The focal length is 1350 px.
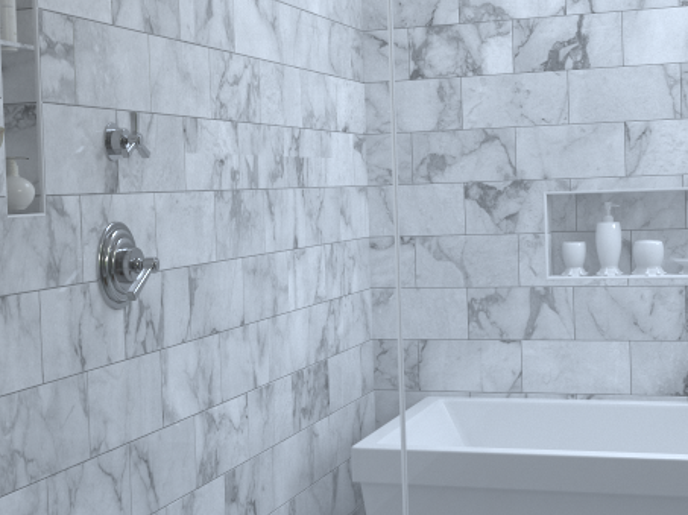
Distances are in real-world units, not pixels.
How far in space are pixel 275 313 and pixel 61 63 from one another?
132 centimetres

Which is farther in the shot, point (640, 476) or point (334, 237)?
point (334, 237)

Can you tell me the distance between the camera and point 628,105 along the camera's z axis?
5996 millimetres

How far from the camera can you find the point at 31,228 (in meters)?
4.95

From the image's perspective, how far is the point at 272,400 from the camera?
5.29 metres

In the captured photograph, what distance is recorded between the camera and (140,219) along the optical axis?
515 centimetres

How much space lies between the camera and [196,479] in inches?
192

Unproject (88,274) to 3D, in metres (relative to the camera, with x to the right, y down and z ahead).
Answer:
(-0.95, 0.06, 4.95)

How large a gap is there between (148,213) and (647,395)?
7.04ft

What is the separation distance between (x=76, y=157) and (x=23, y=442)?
3.79 ft

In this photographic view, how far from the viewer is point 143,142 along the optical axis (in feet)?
17.3

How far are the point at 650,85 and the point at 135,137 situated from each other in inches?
91.3

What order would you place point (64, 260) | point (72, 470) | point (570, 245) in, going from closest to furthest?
point (72, 470), point (64, 260), point (570, 245)

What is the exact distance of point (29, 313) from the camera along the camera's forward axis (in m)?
4.80

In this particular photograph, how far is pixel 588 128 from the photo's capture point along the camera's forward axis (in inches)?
237

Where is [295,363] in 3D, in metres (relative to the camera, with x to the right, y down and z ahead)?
(-0.20, 0.43, 5.47)

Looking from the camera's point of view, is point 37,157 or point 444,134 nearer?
point 37,157

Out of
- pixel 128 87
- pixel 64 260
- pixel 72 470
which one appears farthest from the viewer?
pixel 128 87

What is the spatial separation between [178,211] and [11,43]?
37.0 inches

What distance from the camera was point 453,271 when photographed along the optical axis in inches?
237

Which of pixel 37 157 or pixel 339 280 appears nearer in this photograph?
pixel 37 157

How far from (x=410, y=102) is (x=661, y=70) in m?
1.14

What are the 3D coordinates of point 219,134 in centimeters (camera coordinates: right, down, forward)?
(-52, -51, 553)
